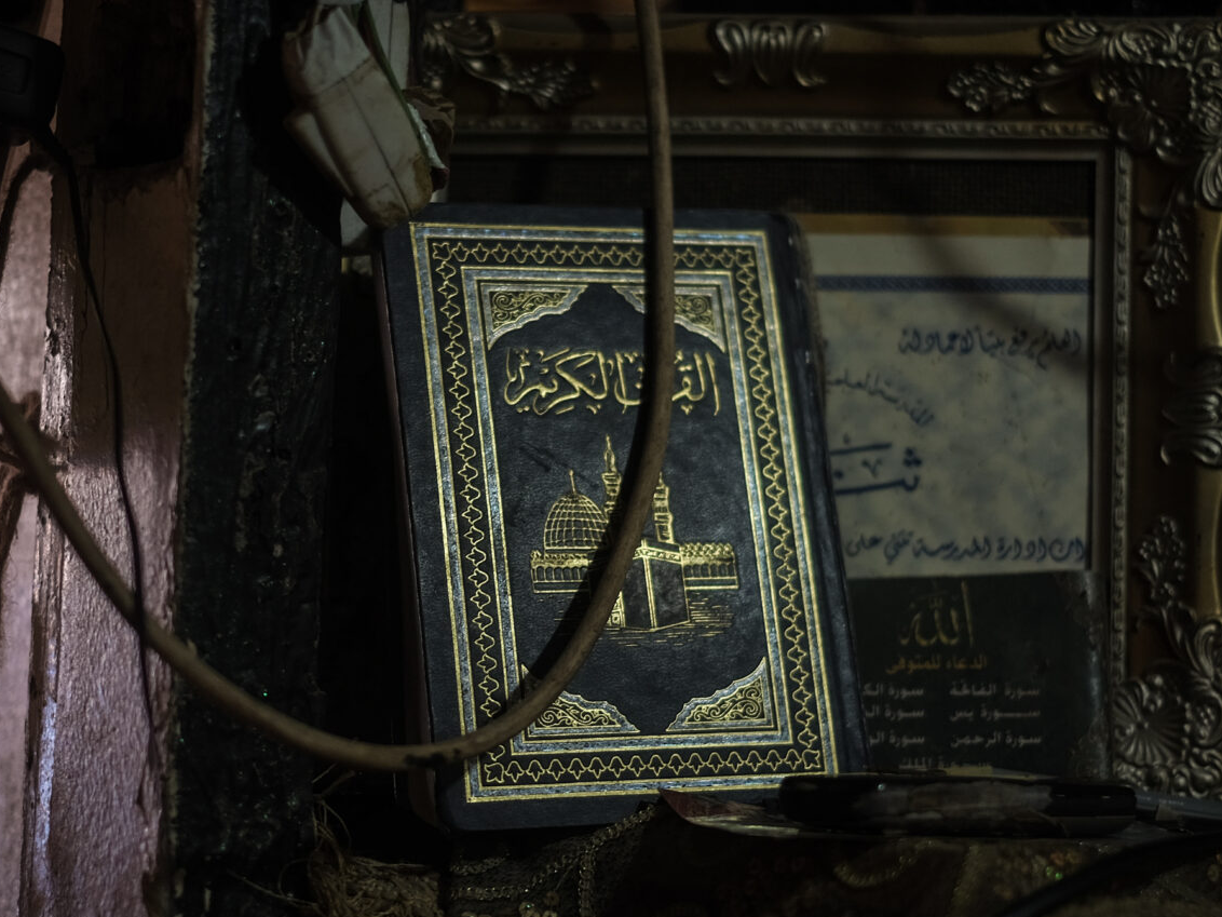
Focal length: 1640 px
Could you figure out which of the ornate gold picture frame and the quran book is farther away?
The ornate gold picture frame.
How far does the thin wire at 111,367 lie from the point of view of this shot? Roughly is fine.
Roughly 60cm.
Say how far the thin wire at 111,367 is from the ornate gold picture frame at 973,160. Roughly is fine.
Roughly 44cm.
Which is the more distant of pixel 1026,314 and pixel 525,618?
Pixel 1026,314.
